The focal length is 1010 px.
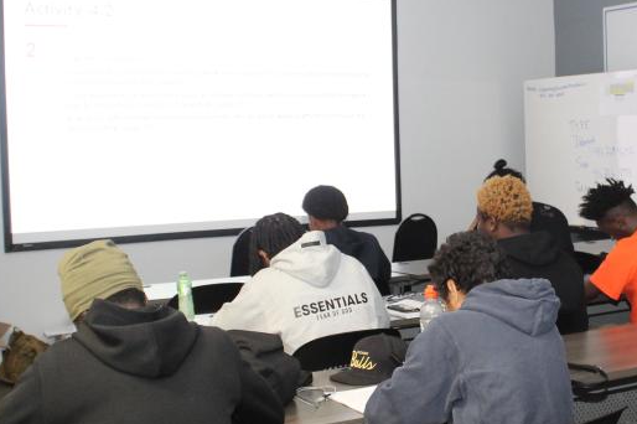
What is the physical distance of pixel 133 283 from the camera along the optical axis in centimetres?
235

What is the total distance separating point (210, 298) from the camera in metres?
4.85

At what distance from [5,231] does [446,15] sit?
3.62 metres

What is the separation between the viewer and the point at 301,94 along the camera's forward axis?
24.2 ft

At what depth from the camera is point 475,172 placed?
8.08 meters

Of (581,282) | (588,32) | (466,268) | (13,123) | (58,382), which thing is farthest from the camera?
(588,32)

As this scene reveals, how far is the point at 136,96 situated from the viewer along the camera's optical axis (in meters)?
6.93

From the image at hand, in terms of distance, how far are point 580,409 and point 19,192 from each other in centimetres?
456

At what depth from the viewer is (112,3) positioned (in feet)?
22.4

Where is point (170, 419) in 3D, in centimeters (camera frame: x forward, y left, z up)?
(215, 30, -43)

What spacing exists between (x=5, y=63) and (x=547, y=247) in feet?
13.6

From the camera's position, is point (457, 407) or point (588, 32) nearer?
point (457, 407)

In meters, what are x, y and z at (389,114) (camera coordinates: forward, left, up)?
(7.69, -0.54, 0.74)

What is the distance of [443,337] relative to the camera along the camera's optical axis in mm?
2336

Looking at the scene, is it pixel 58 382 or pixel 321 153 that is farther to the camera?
pixel 321 153

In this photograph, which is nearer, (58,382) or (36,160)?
(58,382)

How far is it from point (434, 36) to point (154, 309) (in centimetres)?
597

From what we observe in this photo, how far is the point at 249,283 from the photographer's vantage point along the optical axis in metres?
3.55

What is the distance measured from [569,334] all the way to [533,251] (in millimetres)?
334

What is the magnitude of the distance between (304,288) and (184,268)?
12.3 feet

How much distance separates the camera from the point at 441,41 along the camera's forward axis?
7.88 m

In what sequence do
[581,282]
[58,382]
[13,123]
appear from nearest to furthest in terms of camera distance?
[58,382], [581,282], [13,123]

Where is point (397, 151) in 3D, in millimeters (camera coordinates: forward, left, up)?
(7718, -602, 459)
